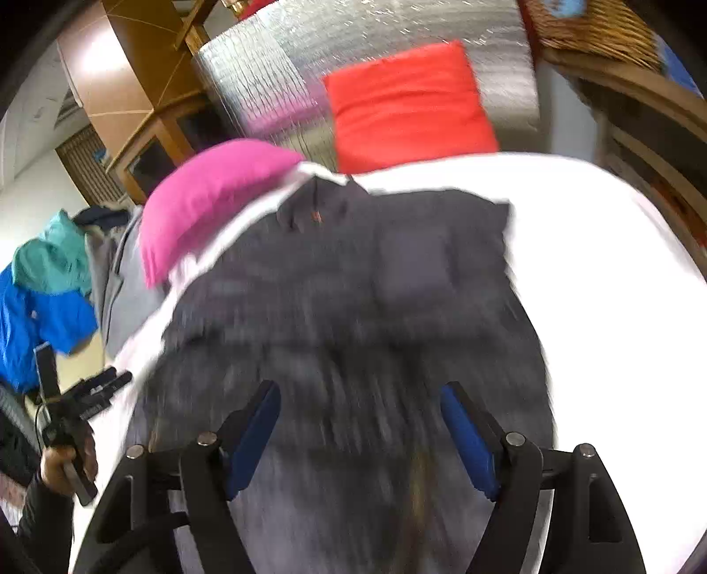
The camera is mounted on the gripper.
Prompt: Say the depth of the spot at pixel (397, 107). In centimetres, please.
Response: 50.7

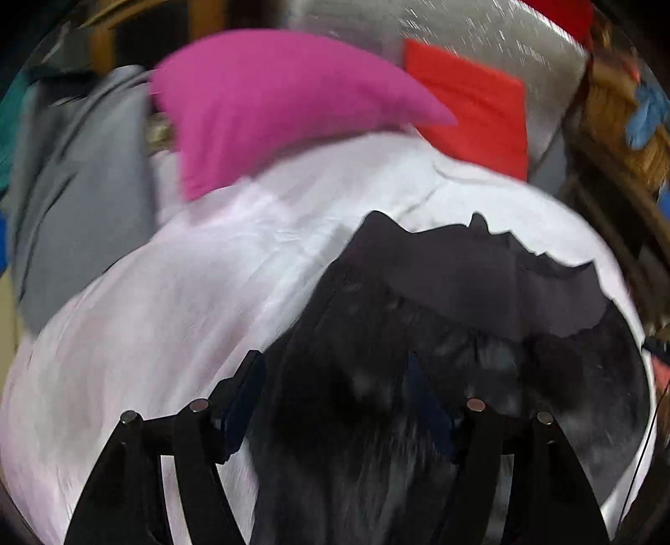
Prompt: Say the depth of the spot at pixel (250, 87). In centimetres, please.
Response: 17.3

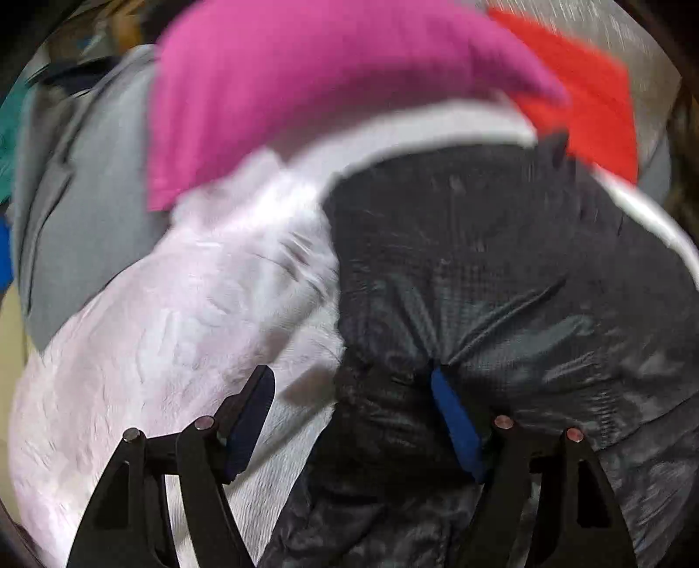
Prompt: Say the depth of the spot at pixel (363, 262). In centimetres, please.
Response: 14.6

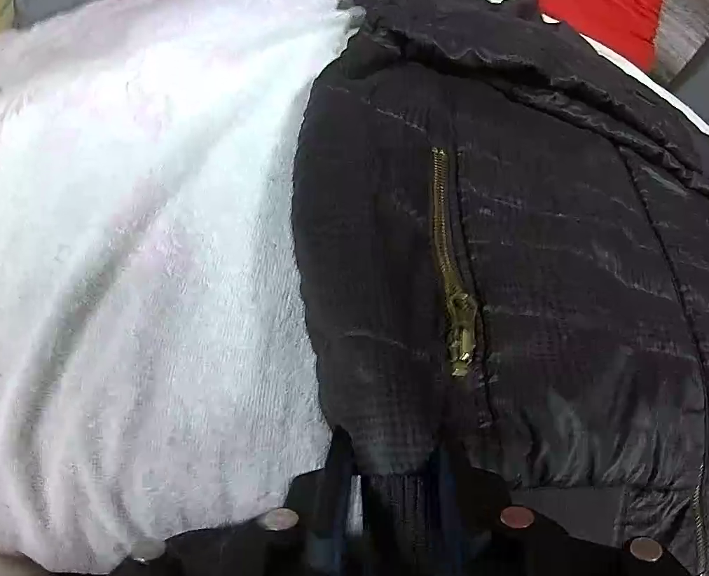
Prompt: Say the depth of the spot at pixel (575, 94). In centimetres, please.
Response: 29.0

